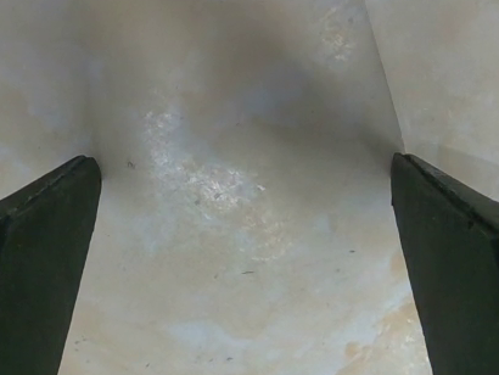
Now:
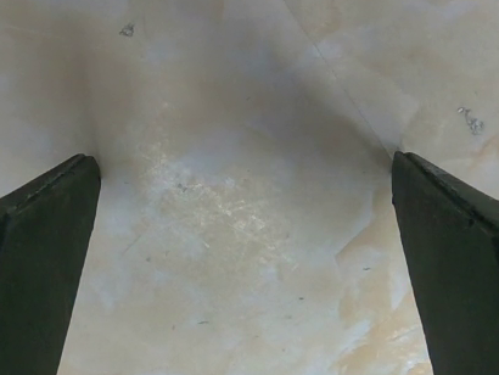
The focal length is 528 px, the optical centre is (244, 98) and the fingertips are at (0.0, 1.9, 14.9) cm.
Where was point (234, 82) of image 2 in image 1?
[306, 14]
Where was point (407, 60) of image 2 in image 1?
out of view
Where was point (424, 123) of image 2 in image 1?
out of view
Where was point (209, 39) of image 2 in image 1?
out of view
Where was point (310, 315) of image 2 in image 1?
[356, 273]
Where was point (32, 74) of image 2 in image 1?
out of view
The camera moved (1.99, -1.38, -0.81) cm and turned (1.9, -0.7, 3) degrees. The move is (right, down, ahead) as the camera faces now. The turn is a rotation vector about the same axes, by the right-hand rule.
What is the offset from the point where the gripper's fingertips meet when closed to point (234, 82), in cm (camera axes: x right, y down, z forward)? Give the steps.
In image 1: (306, 14)
Lens distortion: small
With the camera's turn undone = (306, 14) rotated by (-1.9, 0.7, -3) degrees = (308, 28)
Shift in x = 308 - 234 = 74 px
Pixels from centre = 308 - 244 = 64 px
Depth = (focal length * move right - pixels from centre * move ahead) / shift = (528 * 1.99 - 64 * (-0.81)) / 74 = (1050.72 - (-51.84)) / 74 = 1102.56 / 74 = 14.9 cm
Right of the camera = (x - centre x) * depth / focal length = (234 - 244) * 14.9 / 528 = -0.3 cm
Down from the camera = (y - centre y) * depth / focal length = (82 - 98) * 14.9 / 528 = -0.5 cm
From the fingertips = (right, down, depth) - fingertips = (-0.3, -0.5, 14.9) - (0.0, 1.9, 14.9) = (-0.3, -2.4, 0.0) cm
Between the fingers? no
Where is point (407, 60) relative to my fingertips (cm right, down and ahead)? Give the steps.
In image 1: out of view, so can't triangulate
Depth by eye ~ 14.2 cm
Right of the camera = (x - centre x) * depth / focal length = (407 - 244) * 14.2 / 528 = 4.4 cm
Down from the camera = (y - centre y) * depth / focal length = (60 - 98) * 14.2 / 528 = -1.0 cm
From the fingertips = (right, down, depth) - fingertips = (4.4, -1.0, 14.2) - (0.0, 1.9, 14.9) = (4.4, -2.9, -0.7) cm
Between the fingers? no
